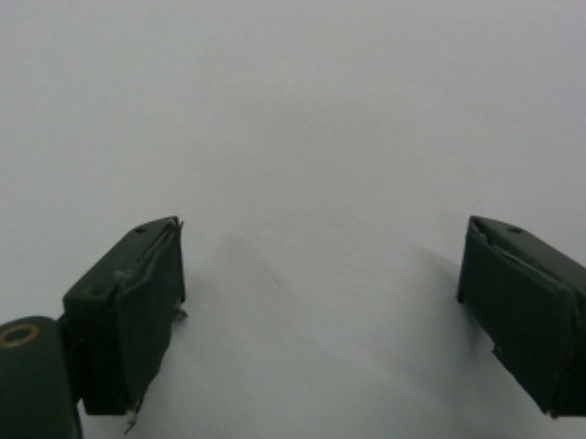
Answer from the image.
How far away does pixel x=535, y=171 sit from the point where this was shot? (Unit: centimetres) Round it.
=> I'd say 13 cm.
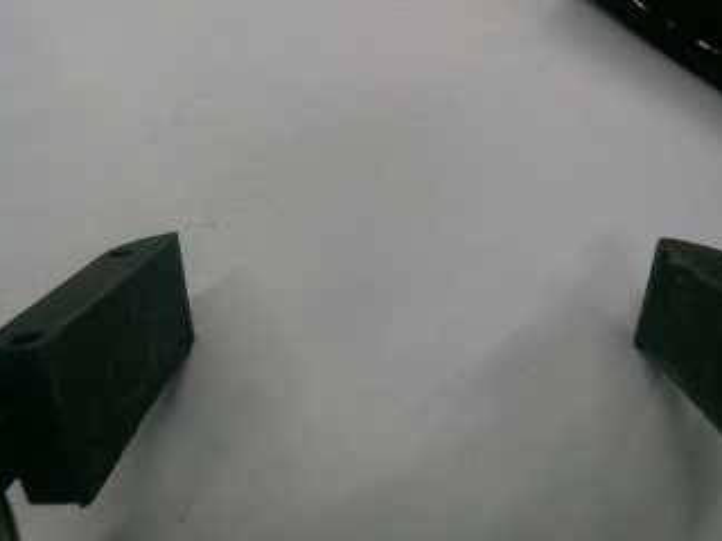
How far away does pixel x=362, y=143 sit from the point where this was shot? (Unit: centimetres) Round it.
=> I'd say 12 cm.
